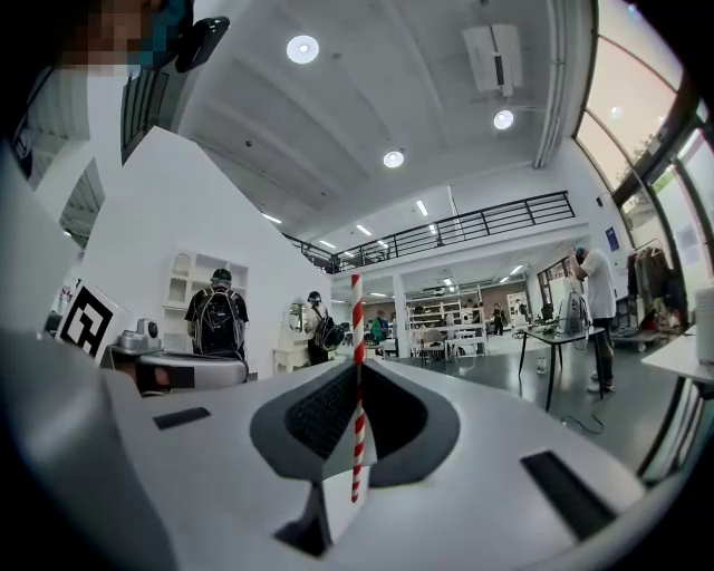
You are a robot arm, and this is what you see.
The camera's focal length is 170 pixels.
Input: I'm trying to tell which is farther from the camera, point 243,240 or point 376,255. Answer in JSON.
Output: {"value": "point 376,255"}
Input: Say how far point 461,161 is from point 324,181. Give it in metres. Answer in JSON.
Output: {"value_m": 4.85}
Input: Which one is farther, camera-wise: point 490,175 or point 324,181? Answer in JSON.
Output: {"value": "point 324,181"}
Input: Point 402,129 from point 377,322, distance? Give it in metres. Answer in JSON.
Output: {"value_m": 6.20}
Input: What depth does the camera see point 461,161 at? Give it in metres. Answer in JSON.
Output: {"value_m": 4.05}
Input: Give the depth of point 377,322 relative to the camera. Give it in metres. Answer in JSON.
Output: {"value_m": 5.75}
Input: Please give distance of point 490,175 from point 243,240. Give it in metres. Answer in JSON.
Output: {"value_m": 6.60}
Input: Estimate the distance between the camera and point 402,129. Give it in metres. Answer in JSON.
Output: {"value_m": 3.85}
